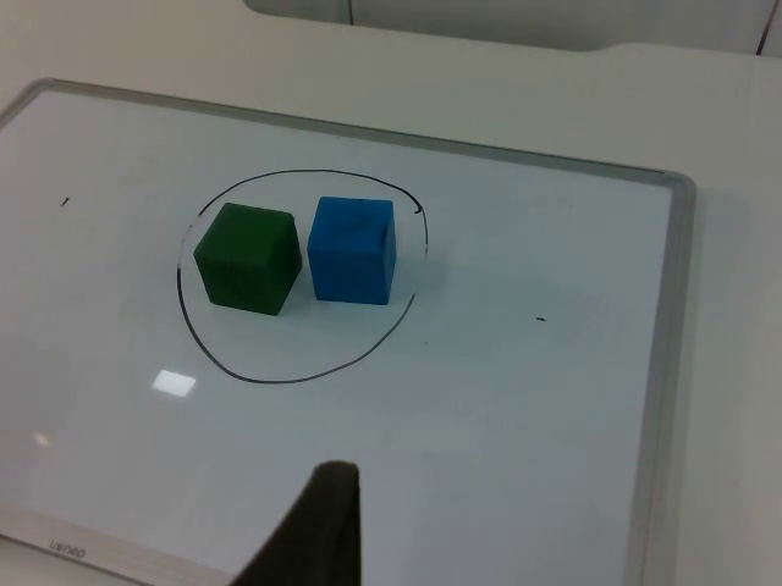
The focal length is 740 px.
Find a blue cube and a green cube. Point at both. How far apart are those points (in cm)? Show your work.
Blue cube: at (352, 250), depth: about 45.3 cm
Green cube: at (247, 256), depth: about 45.8 cm
Offset across the image: about 6.5 cm
Depth offset = 45.8 - 45.3 = 0.5 cm
Straight-line distance = sqrt(offset across the image^2 + depth offset^2) = sqrt(6.5^2 + 0.5^2) = 6.5 cm
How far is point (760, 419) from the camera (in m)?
0.427
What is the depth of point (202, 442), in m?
0.432
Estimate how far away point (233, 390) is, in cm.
45.5
